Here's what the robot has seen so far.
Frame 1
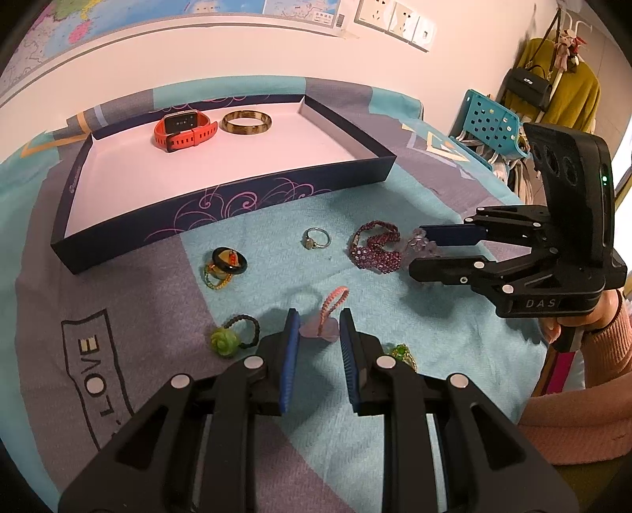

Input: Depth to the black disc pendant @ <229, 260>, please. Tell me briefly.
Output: 13 cm from the camera.
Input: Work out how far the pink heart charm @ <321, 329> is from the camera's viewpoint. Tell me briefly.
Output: 12 cm or so.
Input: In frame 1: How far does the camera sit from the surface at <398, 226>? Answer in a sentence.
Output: The surface at <398, 226> sits about 20 cm away.
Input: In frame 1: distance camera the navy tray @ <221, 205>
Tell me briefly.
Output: Around 15 cm.
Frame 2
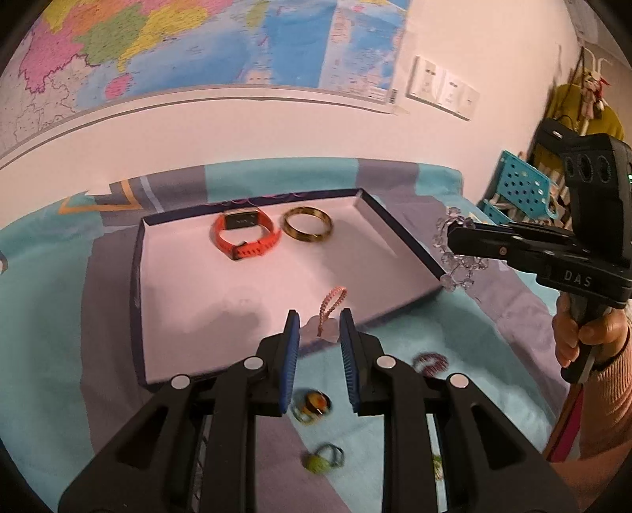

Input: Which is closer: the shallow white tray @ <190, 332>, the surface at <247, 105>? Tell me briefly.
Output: The shallow white tray @ <190, 332>.
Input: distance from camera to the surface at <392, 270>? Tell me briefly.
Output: 28 cm from the camera.
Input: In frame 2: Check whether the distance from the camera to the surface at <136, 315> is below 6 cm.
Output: no
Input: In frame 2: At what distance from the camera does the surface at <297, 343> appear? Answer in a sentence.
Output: The camera is 10 cm from the surface at <297, 343>.
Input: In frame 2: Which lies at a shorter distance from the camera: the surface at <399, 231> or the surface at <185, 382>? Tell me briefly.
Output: The surface at <185, 382>, by the look of it.
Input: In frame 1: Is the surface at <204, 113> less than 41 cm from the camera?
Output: yes
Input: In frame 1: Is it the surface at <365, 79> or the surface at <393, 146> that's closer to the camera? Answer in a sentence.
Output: Pretty sure it's the surface at <393, 146>.
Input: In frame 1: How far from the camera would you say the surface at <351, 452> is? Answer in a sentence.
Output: It's roughly 9 cm from the lens.
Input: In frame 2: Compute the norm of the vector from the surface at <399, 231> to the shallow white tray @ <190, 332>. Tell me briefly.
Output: 26 cm
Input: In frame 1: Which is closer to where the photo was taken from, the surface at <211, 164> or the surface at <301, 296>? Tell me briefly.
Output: Going with the surface at <301, 296>.
